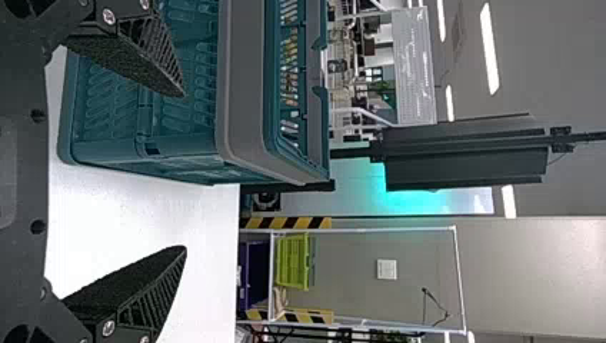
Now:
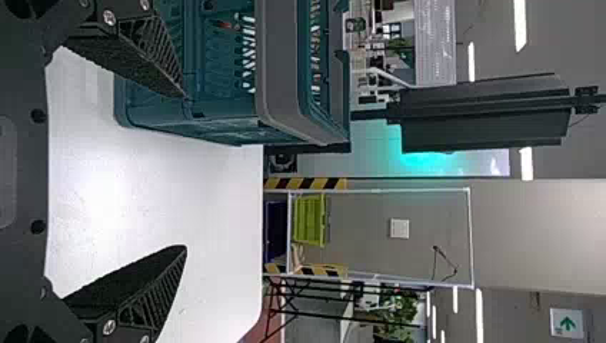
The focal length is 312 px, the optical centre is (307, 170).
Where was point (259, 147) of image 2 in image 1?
[235, 186]
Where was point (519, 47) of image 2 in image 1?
[493, 90]
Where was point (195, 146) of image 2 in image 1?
[158, 186]
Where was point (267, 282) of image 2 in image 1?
[248, 330]
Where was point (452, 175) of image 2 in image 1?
[436, 213]
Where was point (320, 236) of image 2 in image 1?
[305, 279]
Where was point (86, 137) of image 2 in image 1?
hidden
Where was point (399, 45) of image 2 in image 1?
[381, 87]
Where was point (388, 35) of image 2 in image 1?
[370, 77]
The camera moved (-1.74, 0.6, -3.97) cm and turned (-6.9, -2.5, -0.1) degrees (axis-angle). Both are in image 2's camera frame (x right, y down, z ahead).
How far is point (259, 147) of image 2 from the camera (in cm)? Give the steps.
In image 1: (235, 186)
Lens distortion: small
Without the rotation = (235, 186) rotated by (6.9, 2.5, 0.1) degrees = (249, 148)
Shift in x = 249 - 259 = -10 px
Pixels from centre = 249 - 307 = -58 px
Depth = (focal length * move right - pixels from centre * move ahead) / shift = (312 * (-1.74) - (-58) * (-3.97)) / (-10) = (-542.88 - 230.26) / (-10) = -773.14 / (-10) = 77.3 cm
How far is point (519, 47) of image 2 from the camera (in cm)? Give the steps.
In image 1: (493, 90)
Lens distortion: small
Without the rotation = (493, 90) rotated by (6.9, 2.5, 0.1) degrees = (520, 46)
Shift in x = 520 - 519 = 1 px, too small to triangulate
Depth by eye ≈ 391.4 cm
